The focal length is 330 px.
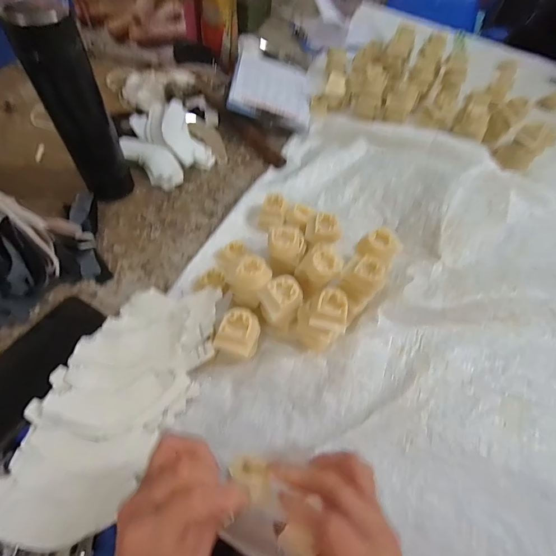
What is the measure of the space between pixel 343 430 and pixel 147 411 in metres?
0.20

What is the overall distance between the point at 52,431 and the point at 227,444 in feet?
0.54

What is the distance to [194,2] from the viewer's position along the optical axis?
1.950 feet

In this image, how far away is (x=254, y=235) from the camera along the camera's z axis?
46.8cm

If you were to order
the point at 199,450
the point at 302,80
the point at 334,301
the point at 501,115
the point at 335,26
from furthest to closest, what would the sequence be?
the point at 335,26
the point at 302,80
the point at 501,115
the point at 334,301
the point at 199,450

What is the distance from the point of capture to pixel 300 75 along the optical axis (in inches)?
27.20

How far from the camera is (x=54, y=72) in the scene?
0.35m

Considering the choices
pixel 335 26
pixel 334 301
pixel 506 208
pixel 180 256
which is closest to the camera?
pixel 334 301

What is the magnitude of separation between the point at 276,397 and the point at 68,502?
204 millimetres

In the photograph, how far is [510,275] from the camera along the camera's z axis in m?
0.45

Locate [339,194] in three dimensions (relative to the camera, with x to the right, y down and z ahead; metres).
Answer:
(0.096, -0.131, 0.510)

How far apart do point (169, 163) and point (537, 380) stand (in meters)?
0.57

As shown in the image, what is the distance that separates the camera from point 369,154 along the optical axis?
1.761 ft

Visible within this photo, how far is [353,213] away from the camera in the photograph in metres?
0.49

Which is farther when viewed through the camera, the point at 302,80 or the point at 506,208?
the point at 302,80

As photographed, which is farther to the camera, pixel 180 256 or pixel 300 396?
pixel 180 256

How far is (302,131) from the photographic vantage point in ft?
1.93

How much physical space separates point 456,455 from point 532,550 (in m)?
0.09

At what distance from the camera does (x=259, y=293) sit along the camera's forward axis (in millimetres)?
364

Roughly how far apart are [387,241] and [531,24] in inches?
46.05

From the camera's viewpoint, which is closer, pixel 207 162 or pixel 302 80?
pixel 207 162

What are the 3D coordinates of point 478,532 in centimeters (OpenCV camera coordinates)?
(18.7, 23.7, 30.3)

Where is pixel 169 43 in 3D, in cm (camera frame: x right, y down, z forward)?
(-20.7, -44.6, 62.1)
